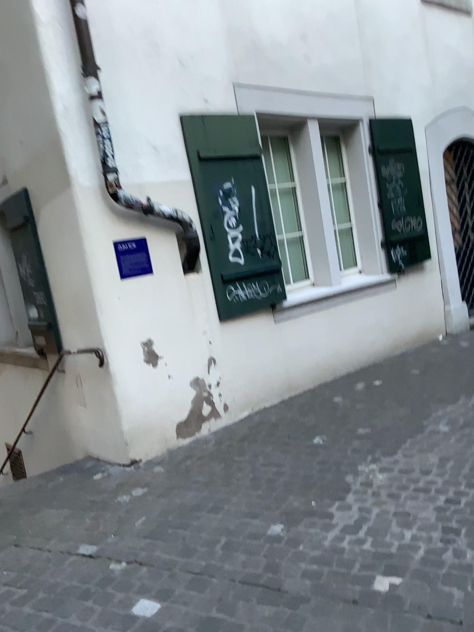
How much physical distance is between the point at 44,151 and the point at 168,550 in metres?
2.87

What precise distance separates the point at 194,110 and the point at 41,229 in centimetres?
155

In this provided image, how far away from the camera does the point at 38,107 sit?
389 centimetres

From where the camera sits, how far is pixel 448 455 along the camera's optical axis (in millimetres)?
3293

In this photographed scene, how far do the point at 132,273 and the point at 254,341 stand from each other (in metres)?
1.31

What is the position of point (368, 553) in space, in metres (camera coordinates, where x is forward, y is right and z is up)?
(2.40, 0.57, -1.03)

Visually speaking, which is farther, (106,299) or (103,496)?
(106,299)

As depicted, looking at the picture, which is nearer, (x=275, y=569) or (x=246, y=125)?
(x=275, y=569)

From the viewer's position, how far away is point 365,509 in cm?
279

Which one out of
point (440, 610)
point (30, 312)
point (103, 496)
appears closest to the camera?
point (440, 610)

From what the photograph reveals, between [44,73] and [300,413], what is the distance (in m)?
3.12

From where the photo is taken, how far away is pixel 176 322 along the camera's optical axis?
168 inches

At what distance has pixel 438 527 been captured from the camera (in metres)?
2.53

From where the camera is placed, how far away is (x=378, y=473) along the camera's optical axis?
3.19m

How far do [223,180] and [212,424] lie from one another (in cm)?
201

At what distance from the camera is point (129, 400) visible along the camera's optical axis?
3.97 metres

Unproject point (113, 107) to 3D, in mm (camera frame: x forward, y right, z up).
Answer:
(3965, -887, 1504)

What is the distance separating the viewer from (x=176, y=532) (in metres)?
2.82

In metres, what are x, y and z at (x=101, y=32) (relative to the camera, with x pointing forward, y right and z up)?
(3.87, -0.96, 2.00)

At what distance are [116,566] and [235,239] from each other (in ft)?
9.21

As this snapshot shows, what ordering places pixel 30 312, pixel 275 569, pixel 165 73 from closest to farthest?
pixel 275 569
pixel 165 73
pixel 30 312

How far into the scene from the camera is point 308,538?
8.49ft

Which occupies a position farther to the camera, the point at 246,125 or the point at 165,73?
the point at 246,125
